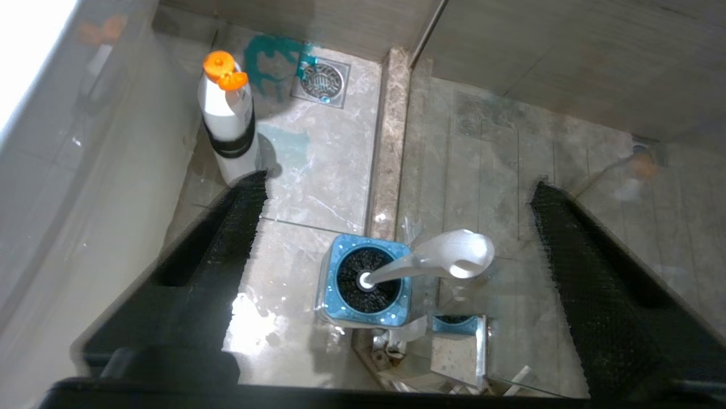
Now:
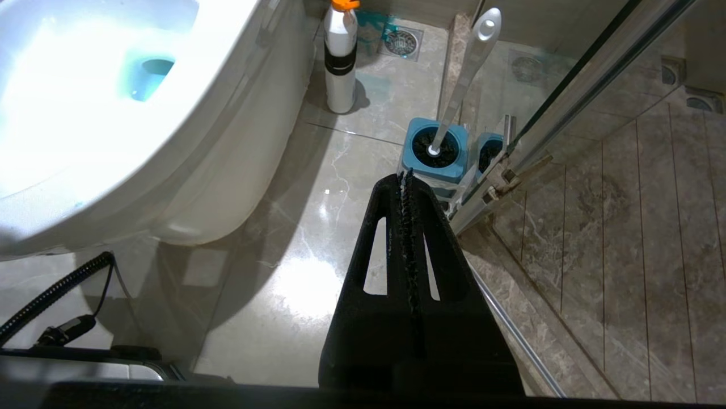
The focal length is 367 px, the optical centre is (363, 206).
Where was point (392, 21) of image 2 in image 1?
[310, 51]
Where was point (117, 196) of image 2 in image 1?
out of view
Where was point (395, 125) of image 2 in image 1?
[316, 202]
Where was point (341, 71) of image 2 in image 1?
[233, 154]
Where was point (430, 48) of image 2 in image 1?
[359, 89]
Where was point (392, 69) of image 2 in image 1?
[310, 119]
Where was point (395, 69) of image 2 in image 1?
[314, 119]
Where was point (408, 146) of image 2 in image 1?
[331, 281]
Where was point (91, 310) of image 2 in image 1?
out of view
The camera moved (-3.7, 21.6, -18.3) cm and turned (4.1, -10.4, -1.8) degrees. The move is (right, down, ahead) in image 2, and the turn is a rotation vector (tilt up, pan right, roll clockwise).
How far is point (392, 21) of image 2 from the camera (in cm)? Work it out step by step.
Same point in image 1: (310, 51)
Lens distortion: small
With the camera's turn undone = (310, 51) rotated by (-4.1, 10.4, 1.8) degrees = (382, 82)
Shift in y = 82 - 21 = 61 px
Pixels from centre = 82 - 206 = -124 px
Depth = (focal length · move down - pixels from centre · move ahead) / shift = (367 · 21.6 - (-124) · (-18.3)) / 61 = (7927.2 - 2269.2) / 61 = 5658 / 61 = 92.8 cm
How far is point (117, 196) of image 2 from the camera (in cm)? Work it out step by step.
Same point in image 1: out of view, so can't triangulate
Depth by eye ≈ 31.1 cm
